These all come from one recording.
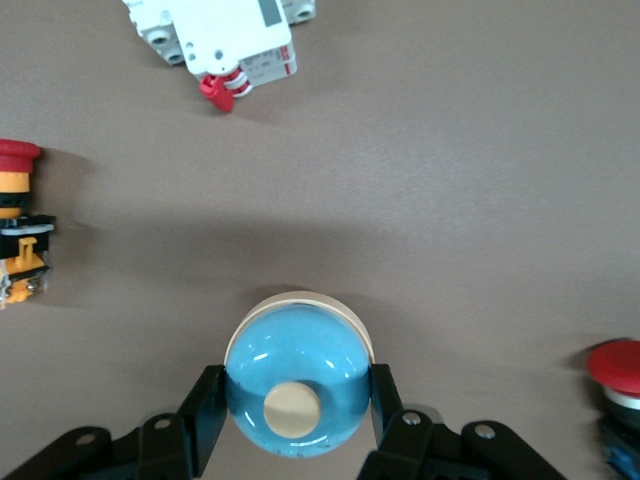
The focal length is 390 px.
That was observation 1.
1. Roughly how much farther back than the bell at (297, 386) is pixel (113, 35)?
~6.0 cm
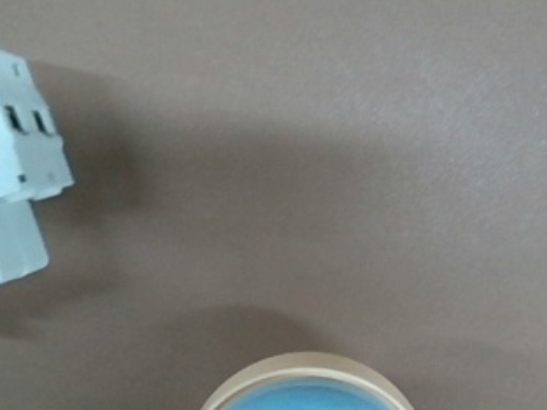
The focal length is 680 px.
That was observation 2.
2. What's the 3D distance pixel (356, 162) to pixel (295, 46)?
~4.1 cm
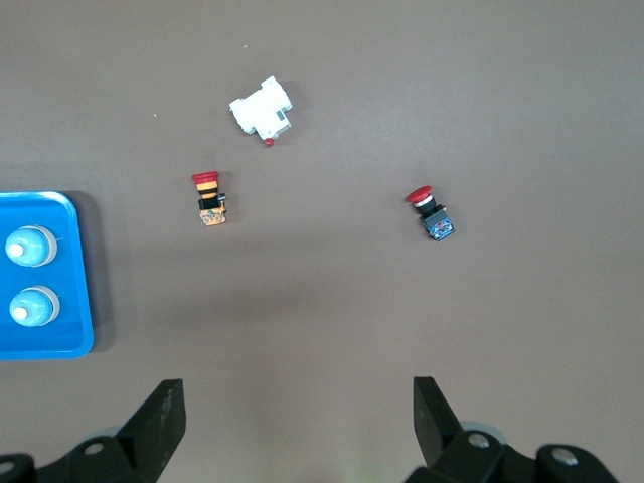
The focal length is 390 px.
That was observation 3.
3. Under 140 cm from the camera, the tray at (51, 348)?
yes
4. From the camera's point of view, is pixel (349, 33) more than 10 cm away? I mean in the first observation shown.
yes
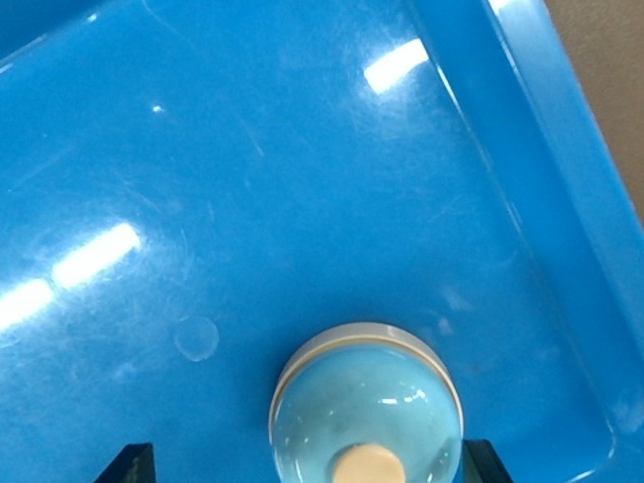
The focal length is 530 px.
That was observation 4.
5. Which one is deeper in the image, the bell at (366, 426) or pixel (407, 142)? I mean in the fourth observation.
pixel (407, 142)
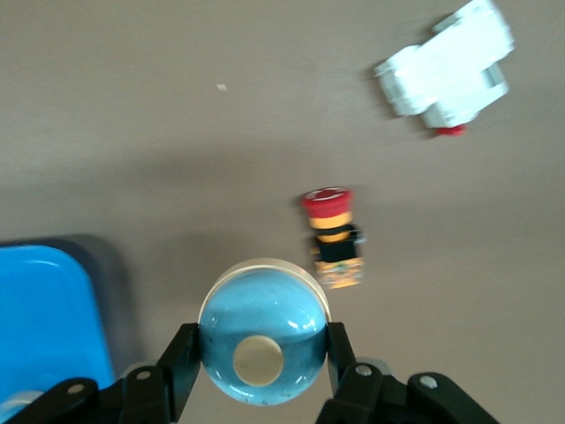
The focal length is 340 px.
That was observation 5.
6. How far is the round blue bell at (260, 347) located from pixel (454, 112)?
~21.0 cm
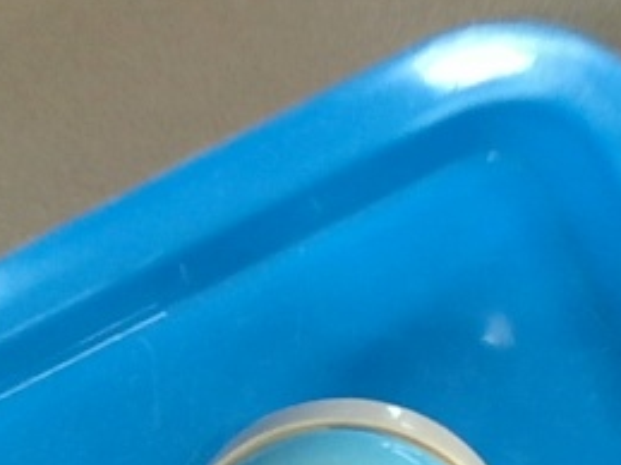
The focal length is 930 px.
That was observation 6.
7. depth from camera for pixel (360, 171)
~17.5 cm
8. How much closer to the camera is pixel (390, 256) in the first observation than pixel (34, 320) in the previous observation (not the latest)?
10.9 cm
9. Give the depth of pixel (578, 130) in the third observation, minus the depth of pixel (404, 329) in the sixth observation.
36.6 cm
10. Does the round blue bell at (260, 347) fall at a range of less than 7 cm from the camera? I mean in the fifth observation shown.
no
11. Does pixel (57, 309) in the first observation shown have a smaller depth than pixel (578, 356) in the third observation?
yes
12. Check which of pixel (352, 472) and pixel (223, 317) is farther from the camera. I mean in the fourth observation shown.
pixel (223, 317)
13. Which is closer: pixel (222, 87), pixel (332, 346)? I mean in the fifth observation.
pixel (332, 346)
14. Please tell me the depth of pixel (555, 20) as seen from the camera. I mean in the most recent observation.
~19.6 cm
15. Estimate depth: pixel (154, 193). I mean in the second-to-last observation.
~28.3 cm
